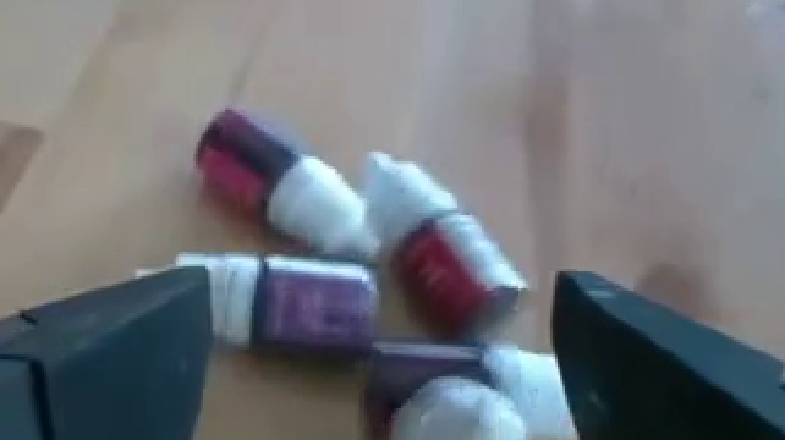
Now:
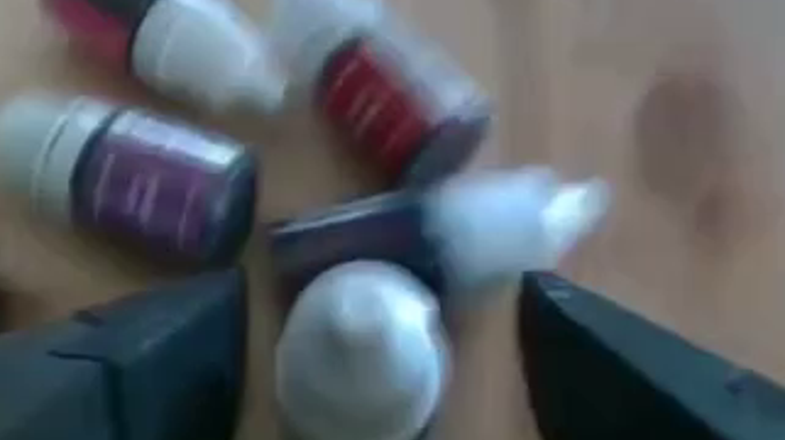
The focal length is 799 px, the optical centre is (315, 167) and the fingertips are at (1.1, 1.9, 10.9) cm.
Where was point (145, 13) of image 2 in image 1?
[281, 175]
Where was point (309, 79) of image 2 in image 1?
[393, 244]
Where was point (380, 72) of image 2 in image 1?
[447, 245]
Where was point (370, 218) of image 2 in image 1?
[444, 356]
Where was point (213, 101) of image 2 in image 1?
[326, 249]
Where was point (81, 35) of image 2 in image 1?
[226, 184]
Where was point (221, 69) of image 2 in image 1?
[334, 225]
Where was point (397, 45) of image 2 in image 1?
[461, 225]
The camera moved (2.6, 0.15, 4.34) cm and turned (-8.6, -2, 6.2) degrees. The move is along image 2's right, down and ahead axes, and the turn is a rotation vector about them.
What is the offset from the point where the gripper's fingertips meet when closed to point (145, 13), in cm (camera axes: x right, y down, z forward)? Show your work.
Same point in image 1: (281, 175)
Lens distortion: small
Without the rotation = (281, 175) rotated by (8.6, 2, -6.2) degrees = (303, 57)
Shift in x = 303 − 145 = 158 px
Pixels from centre = 303 − 315 = -12 px
Depth = (focal length × move right − pixels from centre × move ahead) ÷ shift = (799 × 2.6 − (-12) × 4.34) ÷ 158 = (2077.4 − (-52.08)) ÷ 158 = 2129.48 ÷ 158 = 13.5 cm
Right of the camera = (x − centre x) × depth ÷ focal length = (145 − 315) × 13.5 ÷ 799 = -2.9 cm
Down from the camera = (y − centre y) × depth ÷ focal length = (13 − 167) × 13.5 ÷ 799 = -2.6 cm
Offset = (right, down, depth) − fingertips = (-2.9, -2.6, 13.5) − (1.1, 1.9, 10.9) = (-4.0, -4.5, 2.6) cm
Would closing now pinch that exact spot? no
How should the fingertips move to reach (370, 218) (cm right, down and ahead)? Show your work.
Same point in image 1: (444, 356)
Lens distortion: small
Without the rotation = (444, 356) rotated by (8.6, 2, -6.2) degrees = (483, 218)
Shift in x = 483 − 370 = 113 px
Pixels from centre = 483 − 315 = 168 px
Depth = (focal length × move right − pixels from centre × move ahead) ÷ shift = (799 × 2.6 − 168 × 4.34) ÷ 113 = (2077.4 − 729.12) ÷ 113 = 1348.28 ÷ 113 = 11.9 cm
Right of the camera = (x − centre x) × depth ÷ focal length = (370 − 315) × 11.9 ÷ 799 = 0.8 cm
Down from the camera = (y − centre y) × depth ÷ focal length = (218 − 167) × 11.9 ÷ 799 = 0.8 cm
Offset = (right, down, depth) − fingertips = (0.8, 0.8, 11.9) − (1.1, 1.9, 10.9) = (-0.3, -1.1, 1.0) cm
Would closing now pinch that exact spot? maybe
